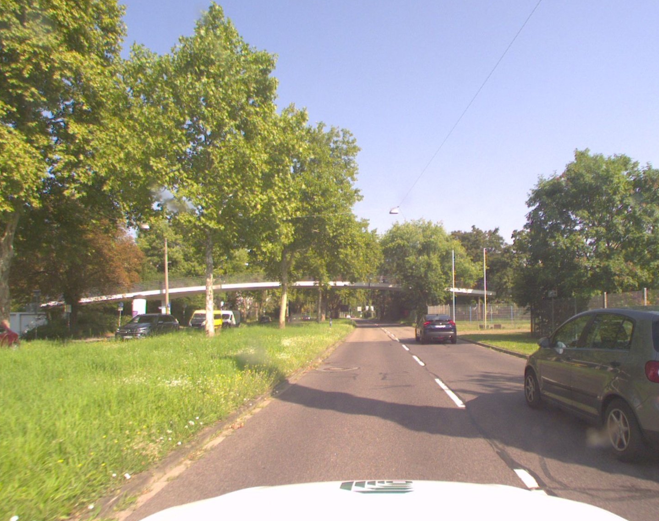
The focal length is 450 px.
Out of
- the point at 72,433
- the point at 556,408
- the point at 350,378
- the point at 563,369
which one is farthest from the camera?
the point at 350,378

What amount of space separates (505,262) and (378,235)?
1998cm

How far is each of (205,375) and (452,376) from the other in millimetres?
5537

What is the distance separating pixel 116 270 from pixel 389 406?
4182 centimetres

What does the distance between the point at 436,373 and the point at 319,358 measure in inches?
227

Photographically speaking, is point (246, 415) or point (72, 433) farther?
point (246, 415)

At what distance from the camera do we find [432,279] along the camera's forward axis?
49.3m

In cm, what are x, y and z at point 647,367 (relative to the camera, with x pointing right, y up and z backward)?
(291, -96, -372)

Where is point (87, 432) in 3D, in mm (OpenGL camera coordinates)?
(-2279, -1630, -4330)

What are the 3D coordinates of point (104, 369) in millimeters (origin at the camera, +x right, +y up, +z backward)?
(-3801, -1873, -7858)

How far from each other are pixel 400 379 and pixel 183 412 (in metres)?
5.60

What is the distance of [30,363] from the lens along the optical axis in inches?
308

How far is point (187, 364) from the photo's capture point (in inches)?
359

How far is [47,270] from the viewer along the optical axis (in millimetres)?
39659

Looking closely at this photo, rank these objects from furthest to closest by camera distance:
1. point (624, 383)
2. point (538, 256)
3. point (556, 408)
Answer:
point (538, 256), point (556, 408), point (624, 383)

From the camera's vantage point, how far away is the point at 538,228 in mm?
19780

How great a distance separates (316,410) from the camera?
687 cm

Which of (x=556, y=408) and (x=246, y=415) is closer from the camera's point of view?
(x=556, y=408)

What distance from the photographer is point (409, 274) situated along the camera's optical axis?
5118 cm

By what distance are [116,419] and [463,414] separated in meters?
4.46

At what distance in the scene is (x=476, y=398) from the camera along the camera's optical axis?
737 cm

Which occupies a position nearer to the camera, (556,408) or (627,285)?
(556,408)

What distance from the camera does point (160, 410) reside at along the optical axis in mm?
5530
